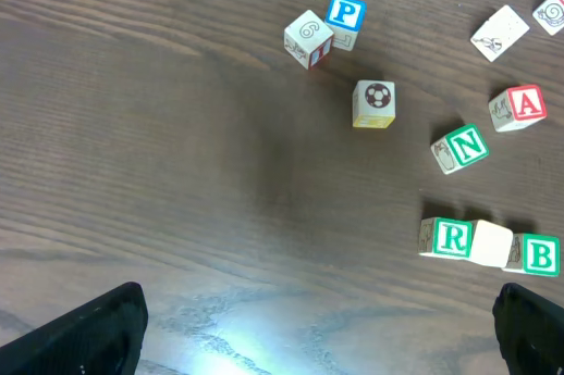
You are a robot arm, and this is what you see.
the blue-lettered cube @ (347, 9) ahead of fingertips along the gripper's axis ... 25.8 cm
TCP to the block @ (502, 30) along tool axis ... 26.2 cm
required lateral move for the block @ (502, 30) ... right
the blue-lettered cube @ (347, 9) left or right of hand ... right
